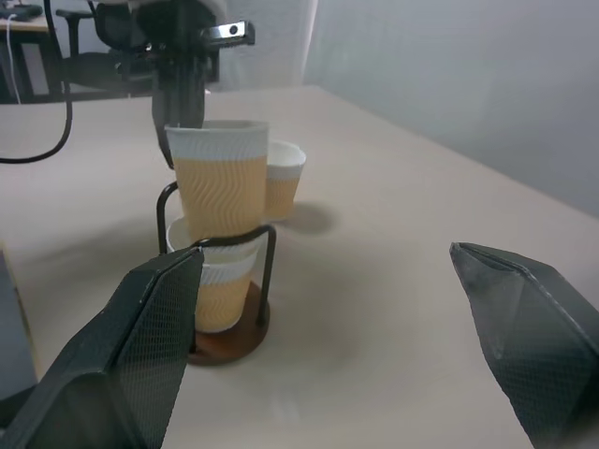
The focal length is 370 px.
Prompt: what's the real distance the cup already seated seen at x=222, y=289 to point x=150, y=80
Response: 153mm.

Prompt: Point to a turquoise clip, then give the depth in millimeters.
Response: Not in view.

